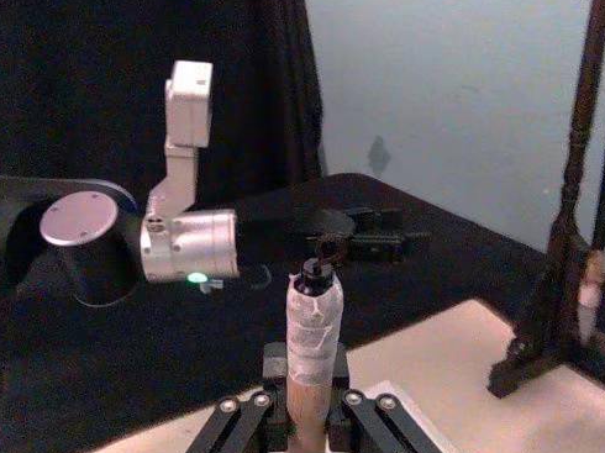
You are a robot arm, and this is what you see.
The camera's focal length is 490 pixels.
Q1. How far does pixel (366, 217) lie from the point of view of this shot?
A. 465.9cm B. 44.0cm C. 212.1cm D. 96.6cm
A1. B.

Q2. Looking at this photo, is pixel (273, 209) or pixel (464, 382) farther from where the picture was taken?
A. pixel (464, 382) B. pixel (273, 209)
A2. B.

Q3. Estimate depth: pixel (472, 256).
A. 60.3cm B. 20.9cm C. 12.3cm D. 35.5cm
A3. A.

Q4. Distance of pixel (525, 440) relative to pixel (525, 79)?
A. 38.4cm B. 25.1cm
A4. A.

